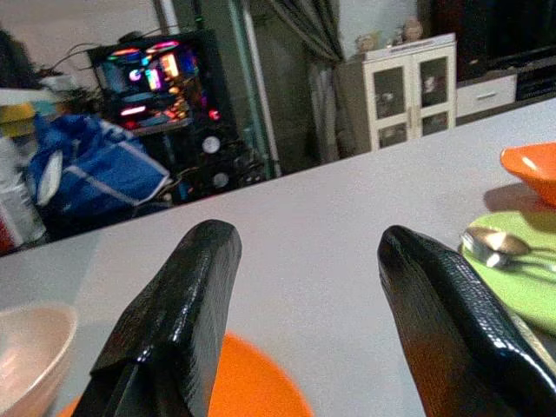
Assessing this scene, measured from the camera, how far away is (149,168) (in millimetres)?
840

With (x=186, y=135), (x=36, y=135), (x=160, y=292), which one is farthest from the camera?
(x=186, y=135)

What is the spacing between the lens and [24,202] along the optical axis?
0.71 meters

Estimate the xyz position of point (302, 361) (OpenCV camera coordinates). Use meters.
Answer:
(0.016, 0.127, 0.292)

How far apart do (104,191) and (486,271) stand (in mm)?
747

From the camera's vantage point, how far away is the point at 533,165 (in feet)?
1.64

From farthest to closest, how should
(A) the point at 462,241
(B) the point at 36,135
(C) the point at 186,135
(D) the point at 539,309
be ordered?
(C) the point at 186,135
(B) the point at 36,135
(A) the point at 462,241
(D) the point at 539,309

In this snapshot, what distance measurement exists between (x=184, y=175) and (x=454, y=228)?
78.1 cm

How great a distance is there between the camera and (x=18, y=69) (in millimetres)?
990

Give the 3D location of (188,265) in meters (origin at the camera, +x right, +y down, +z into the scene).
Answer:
(-0.020, 0.012, 0.074)

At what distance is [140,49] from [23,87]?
363 mm

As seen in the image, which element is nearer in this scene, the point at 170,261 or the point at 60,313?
the point at 170,261

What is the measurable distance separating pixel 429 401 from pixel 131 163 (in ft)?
2.81

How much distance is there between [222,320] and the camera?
8.4 cm

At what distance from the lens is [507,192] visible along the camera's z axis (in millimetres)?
508

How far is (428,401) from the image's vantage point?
7.6 centimetres

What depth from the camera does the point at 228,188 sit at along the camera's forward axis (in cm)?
109.0

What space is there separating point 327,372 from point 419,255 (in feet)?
0.76

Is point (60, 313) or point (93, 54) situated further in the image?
point (93, 54)

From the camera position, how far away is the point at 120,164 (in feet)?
2.67

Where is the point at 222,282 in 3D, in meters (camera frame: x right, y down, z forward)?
(-0.014, 0.018, 0.084)

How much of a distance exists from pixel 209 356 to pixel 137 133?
1.04 meters
